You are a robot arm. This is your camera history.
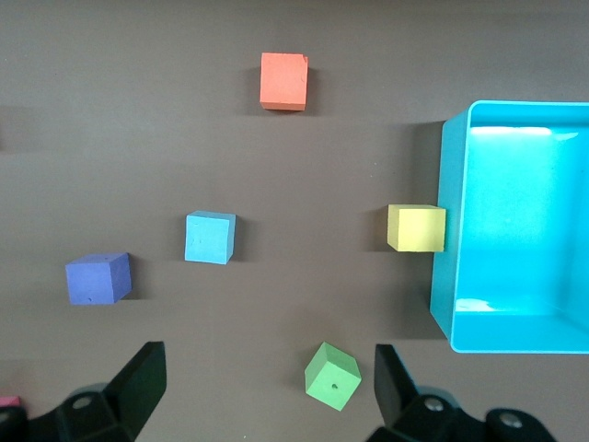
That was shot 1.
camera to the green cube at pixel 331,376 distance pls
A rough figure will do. about 52 cm
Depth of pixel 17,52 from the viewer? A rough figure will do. about 50 cm
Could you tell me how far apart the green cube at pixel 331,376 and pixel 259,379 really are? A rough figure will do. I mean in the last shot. about 13 cm
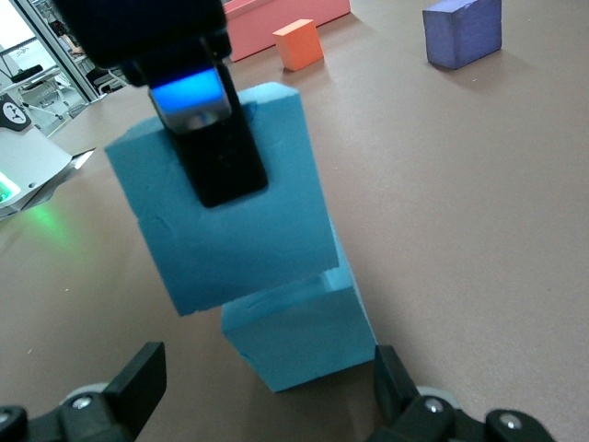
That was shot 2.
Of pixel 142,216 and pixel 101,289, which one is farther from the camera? pixel 101,289
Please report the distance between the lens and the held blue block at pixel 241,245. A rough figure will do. about 13 cm
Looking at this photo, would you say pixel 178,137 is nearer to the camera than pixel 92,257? yes
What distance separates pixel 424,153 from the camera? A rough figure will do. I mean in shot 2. about 30 cm
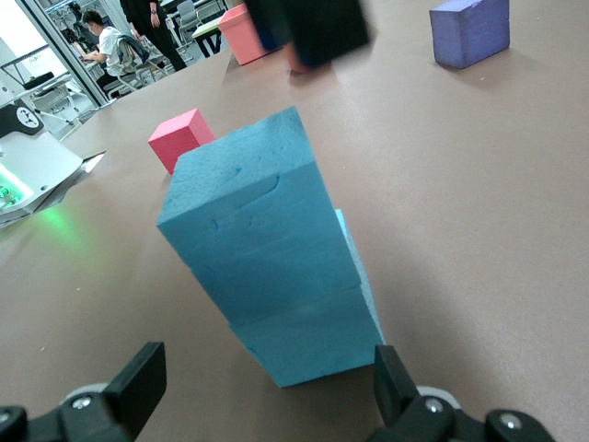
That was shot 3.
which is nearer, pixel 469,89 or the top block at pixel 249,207 the top block at pixel 249,207
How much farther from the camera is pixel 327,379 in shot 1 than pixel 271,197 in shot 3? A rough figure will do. 40 cm
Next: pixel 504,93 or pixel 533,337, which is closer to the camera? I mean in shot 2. pixel 533,337
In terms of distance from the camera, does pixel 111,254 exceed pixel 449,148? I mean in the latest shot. yes
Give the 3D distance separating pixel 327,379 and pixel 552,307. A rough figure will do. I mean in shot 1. about 38 cm
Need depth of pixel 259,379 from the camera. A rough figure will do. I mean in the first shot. about 58 cm
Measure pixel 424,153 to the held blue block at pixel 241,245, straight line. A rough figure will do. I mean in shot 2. about 23 cm
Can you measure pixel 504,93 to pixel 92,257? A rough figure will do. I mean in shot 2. about 44 cm
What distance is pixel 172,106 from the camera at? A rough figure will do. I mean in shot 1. about 51 cm
